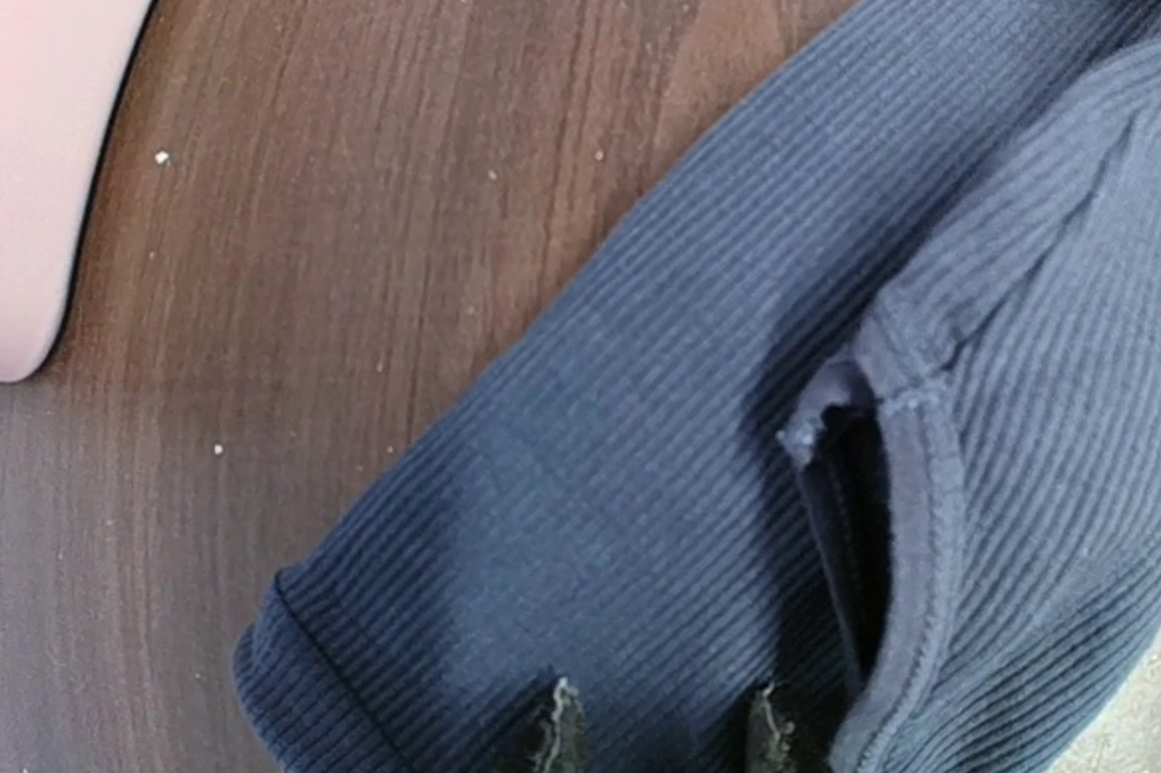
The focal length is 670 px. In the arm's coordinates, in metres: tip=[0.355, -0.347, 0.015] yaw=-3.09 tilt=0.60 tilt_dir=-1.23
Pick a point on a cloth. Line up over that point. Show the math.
Cloth: pixel (594, 524)
Going straight down, the gripper lands at: (661, 725)
Offset right in the image ≈ -0.008 m
Offset up in the image ≈ 0.031 m
Image right, in the arm's axes = (cos(yaw), sin(yaw)) = (cos(-3.09), sin(-3.09)) = (-0.999, -0.052)
Image up, in the arm's axes = (-sin(yaw), cos(yaw)) = (0.052, -0.999)
Move = offset right · image right + offset up · image up = -0.008 · (-0.999, -0.052) + 0.031 · (0.052, -0.999) = (0.010, -0.031) m
Target = tip + move = (0.355, -0.347) + (0.010, -0.031) = (0.365, -0.378) m
Distance to move = √(0.010² + (-0.031)²) = 0.033 m
Lined up already (within 0.02 m)? 0.033 ≥ 0.02, so no
